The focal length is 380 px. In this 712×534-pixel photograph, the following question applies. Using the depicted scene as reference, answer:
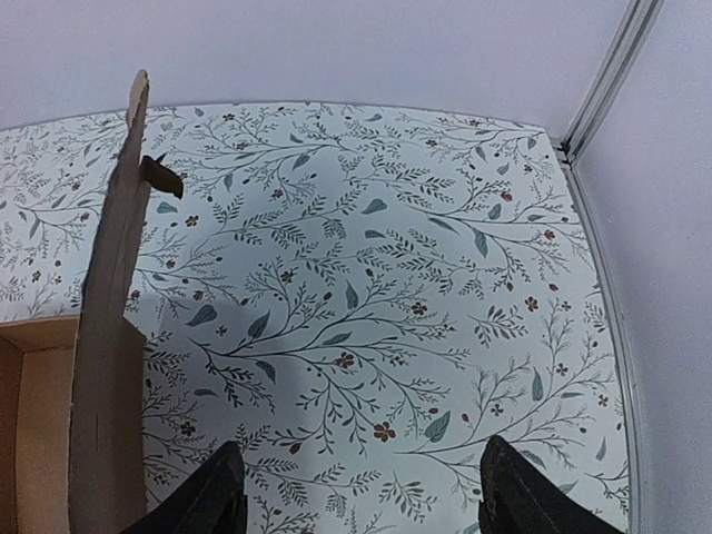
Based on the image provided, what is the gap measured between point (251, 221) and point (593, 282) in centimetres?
41.2

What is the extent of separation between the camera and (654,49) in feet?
1.089

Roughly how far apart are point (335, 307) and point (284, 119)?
0.299 m

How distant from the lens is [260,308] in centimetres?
36.9

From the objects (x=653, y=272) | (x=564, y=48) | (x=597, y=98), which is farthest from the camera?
(x=597, y=98)

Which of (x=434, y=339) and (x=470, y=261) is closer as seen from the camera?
(x=434, y=339)

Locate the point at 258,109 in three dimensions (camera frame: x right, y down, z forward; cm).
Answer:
(-14.8, -23.4, 52.5)

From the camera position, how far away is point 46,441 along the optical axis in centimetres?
27.2

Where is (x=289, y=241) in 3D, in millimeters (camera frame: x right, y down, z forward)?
(-74, -25, 409)

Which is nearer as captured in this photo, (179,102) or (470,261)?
(470,261)

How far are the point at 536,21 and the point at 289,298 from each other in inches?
18.33

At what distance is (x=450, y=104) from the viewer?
52.7 centimetres

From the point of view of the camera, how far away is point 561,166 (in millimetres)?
521

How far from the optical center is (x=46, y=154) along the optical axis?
48.4cm

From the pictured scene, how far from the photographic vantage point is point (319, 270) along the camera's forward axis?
0.393 m

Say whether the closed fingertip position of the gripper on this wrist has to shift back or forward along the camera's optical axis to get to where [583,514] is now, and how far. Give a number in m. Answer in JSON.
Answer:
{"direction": "back", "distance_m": 0.041}

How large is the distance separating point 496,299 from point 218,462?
0.355 metres

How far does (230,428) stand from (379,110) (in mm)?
462

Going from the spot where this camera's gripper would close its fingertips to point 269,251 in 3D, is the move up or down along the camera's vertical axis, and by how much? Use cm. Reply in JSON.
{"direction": "up", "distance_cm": 6.7}

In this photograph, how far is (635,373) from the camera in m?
0.350

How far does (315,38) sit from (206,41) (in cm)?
15.6

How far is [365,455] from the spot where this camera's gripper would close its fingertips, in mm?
239

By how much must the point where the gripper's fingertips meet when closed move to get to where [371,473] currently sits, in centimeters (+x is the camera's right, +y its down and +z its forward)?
(1.0, 12.7, 20.2)

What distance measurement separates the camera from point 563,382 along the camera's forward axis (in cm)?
33.9

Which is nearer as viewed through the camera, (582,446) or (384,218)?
(582,446)

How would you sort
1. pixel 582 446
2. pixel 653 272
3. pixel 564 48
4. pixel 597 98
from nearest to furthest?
pixel 582 446 < pixel 653 272 < pixel 564 48 < pixel 597 98

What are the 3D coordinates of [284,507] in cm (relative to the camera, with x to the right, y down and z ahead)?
(-6.3, 20.8, 27.6)
